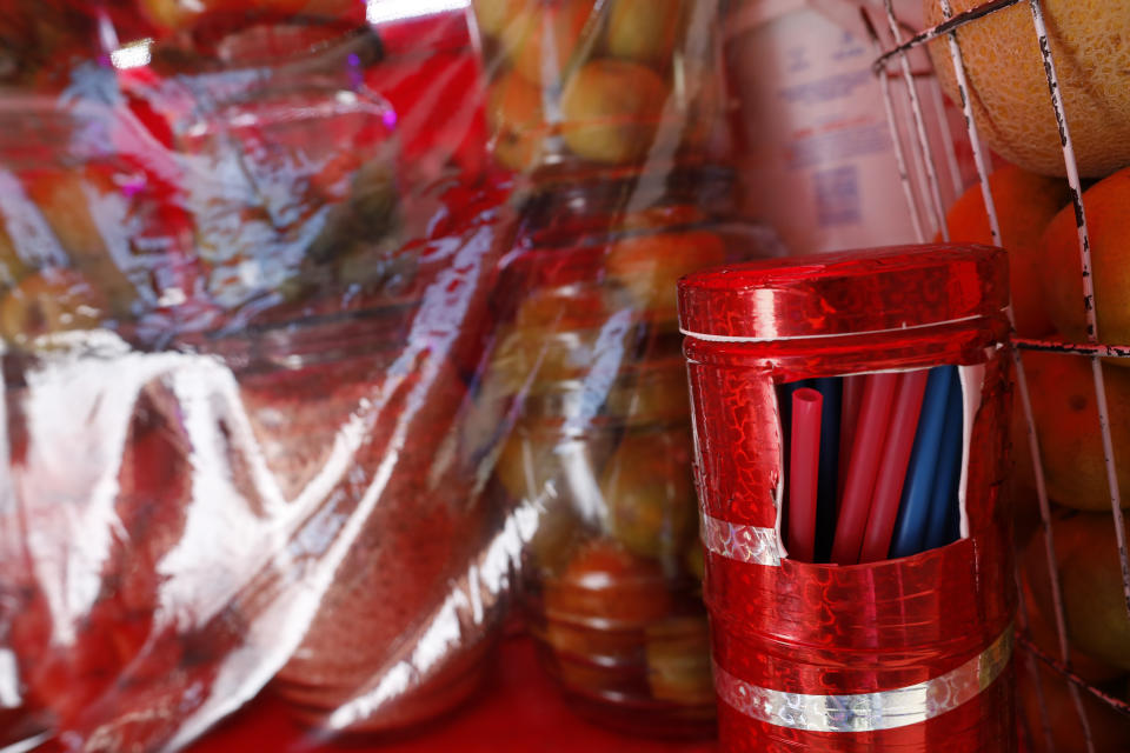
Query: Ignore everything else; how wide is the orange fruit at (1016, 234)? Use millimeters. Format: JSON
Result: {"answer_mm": 67}
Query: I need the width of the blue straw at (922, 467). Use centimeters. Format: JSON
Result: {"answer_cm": 0.8}
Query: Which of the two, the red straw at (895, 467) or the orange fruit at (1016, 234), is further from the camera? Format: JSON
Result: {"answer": "orange fruit"}
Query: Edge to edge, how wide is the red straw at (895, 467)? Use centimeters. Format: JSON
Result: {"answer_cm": 0.7}
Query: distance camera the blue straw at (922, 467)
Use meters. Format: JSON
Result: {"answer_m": 0.365}
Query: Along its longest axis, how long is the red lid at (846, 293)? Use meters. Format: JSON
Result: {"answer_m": 0.096}
